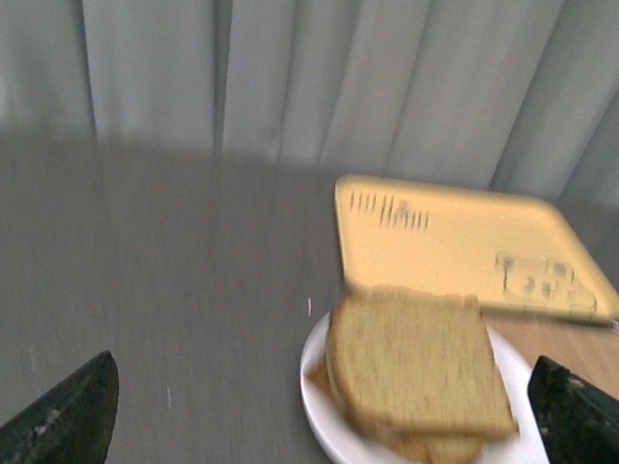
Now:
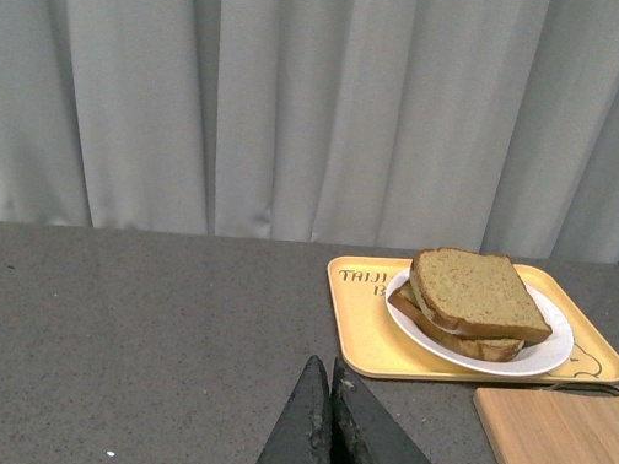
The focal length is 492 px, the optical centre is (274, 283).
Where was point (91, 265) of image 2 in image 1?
[95, 172]
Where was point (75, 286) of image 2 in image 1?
[79, 191]
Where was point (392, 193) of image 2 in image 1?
[407, 115]
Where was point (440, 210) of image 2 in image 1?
[455, 137]
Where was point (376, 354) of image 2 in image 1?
[381, 272]
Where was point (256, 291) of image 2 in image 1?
[261, 208]
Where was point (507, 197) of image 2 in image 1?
[526, 127]
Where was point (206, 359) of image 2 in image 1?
[210, 270]
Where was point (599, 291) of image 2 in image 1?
[606, 231]
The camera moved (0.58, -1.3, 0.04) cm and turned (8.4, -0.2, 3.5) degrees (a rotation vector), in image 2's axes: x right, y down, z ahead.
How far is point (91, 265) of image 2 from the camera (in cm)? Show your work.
In image 1: (95, 172)
Lens distortion: small
With the camera's turn undone = (95, 172) rotated by (-8.4, 0.2, -3.5) degrees = (96, 257)
Parallax in y = 257 - 265 = -8 px, too small to triangulate
Depth ≈ 64.8 cm
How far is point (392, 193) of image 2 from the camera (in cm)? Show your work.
In image 1: (407, 115)
Lens distortion: small
With the camera's turn undone = (407, 115) rotated by (-8.4, 0.2, -3.5) degrees = (396, 185)
Parallax in y = 185 - 193 = -8 px, too small to triangulate
Depth ≈ 68.5 cm
